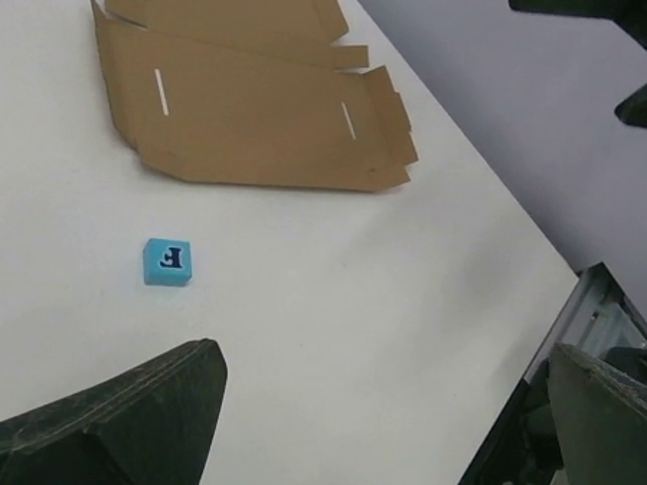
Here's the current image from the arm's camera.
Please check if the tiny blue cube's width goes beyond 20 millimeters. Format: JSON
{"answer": true}
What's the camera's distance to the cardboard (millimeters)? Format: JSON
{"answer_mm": 523}
